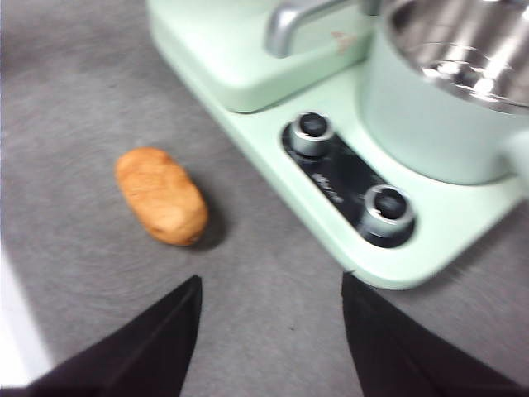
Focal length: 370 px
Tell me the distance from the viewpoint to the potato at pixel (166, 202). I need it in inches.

approx. 11.3 in

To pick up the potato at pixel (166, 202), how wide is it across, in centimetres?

approx. 4.9 cm

